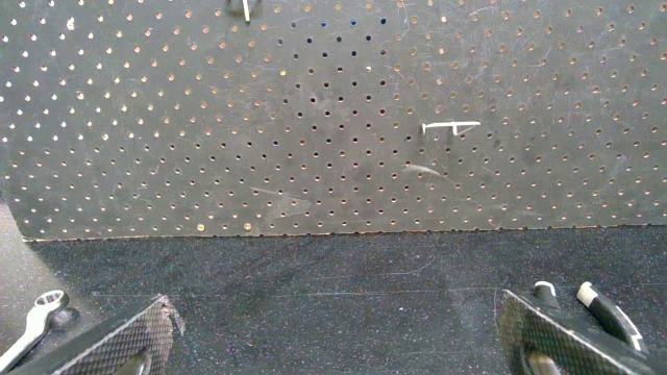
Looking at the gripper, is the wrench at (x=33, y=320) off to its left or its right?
left

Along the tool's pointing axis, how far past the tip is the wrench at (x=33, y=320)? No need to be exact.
12 cm

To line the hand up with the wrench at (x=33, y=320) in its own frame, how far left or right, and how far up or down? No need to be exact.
left by 26 cm, then down by 15 cm

